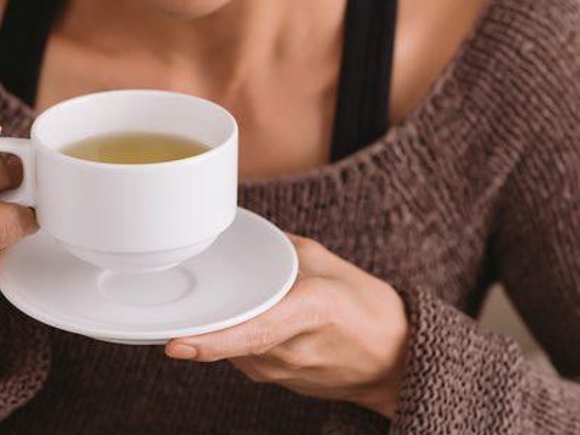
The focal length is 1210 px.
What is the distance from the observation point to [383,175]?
1.03 metres

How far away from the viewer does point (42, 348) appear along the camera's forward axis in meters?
0.93

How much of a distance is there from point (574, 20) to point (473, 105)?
0.13 m

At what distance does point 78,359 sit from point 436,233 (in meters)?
0.33

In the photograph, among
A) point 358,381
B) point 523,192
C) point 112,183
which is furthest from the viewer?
point 523,192

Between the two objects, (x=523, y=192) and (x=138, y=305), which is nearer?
(x=138, y=305)

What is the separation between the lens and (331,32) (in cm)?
111

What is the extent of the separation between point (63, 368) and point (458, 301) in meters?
0.37

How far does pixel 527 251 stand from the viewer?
1.10 m

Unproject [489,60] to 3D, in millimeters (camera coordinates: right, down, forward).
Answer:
(171, -135, 1054)

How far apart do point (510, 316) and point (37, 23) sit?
2.04 feet

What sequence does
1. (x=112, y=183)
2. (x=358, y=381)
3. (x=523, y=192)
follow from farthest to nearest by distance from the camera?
1. (x=523, y=192)
2. (x=358, y=381)
3. (x=112, y=183)

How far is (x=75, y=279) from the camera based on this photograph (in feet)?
2.50

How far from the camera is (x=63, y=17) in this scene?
1113 mm

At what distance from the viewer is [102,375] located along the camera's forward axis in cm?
106

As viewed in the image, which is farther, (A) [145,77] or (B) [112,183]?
(A) [145,77]

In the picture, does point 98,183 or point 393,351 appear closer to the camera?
point 98,183

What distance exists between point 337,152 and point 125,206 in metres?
0.39

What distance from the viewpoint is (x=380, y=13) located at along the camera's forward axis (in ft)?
3.59

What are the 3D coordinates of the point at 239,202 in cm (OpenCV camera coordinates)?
(-4, -1, 102)

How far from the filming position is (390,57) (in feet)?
3.52

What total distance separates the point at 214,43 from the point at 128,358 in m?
0.30

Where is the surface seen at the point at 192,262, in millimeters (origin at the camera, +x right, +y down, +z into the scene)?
(-64, 30, 789)
